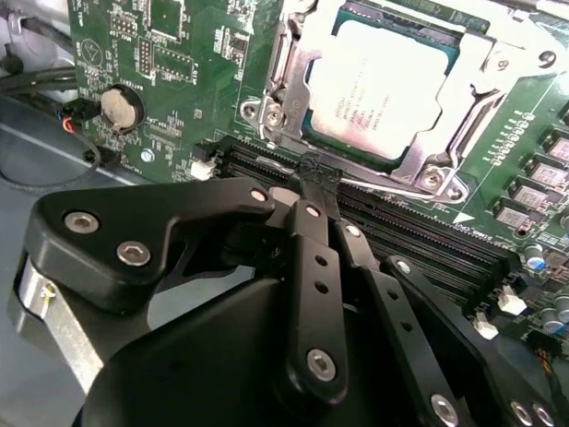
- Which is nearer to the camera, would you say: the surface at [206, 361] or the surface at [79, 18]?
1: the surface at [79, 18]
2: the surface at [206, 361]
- 2: the surface at [206, 361]
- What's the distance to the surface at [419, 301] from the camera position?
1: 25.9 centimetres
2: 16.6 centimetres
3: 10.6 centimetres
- 3: 10.6 centimetres
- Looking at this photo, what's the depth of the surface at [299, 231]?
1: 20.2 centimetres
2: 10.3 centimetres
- 2: 10.3 centimetres
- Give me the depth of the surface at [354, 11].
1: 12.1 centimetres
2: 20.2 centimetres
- 1: 12.1 centimetres
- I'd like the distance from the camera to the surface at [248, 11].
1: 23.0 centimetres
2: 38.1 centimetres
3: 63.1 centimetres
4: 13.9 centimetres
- 4: 13.9 centimetres
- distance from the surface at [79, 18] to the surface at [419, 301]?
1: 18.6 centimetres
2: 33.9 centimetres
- 1: 18.6 centimetres
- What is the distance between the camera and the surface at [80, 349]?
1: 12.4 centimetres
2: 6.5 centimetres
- 2: 6.5 centimetres
